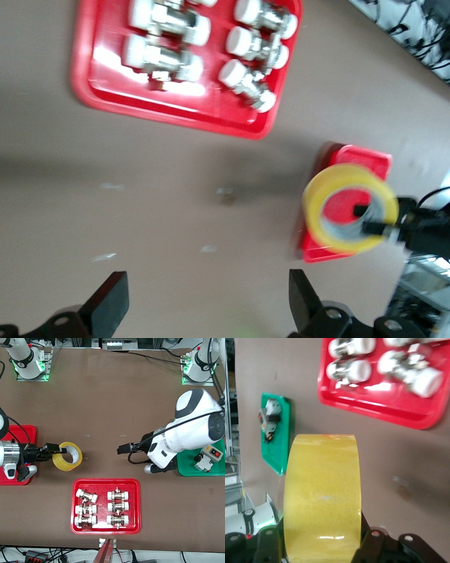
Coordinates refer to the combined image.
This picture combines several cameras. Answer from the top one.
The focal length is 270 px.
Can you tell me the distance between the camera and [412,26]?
698 mm

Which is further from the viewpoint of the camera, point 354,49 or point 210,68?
point 354,49

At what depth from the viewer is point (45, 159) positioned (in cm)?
37.2

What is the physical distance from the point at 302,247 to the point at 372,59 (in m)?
0.513

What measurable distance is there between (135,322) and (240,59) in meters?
0.537

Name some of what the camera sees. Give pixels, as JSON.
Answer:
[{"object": "tape", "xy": [350, 210]}]

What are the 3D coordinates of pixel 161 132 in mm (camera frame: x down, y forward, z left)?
(-64, 446, 107)

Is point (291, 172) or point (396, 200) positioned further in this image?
point (291, 172)

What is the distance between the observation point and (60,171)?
0.387 metres

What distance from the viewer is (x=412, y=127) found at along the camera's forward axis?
2.823 feet

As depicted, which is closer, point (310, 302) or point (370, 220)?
point (310, 302)

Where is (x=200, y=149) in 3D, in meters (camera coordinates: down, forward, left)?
(-0.041, 0.491, 0.049)

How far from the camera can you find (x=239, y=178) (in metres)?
0.558

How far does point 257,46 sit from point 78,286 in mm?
496

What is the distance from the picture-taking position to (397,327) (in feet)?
0.303

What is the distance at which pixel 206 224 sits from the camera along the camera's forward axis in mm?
551

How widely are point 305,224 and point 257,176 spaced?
0.778 feet

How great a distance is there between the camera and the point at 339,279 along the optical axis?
929 mm
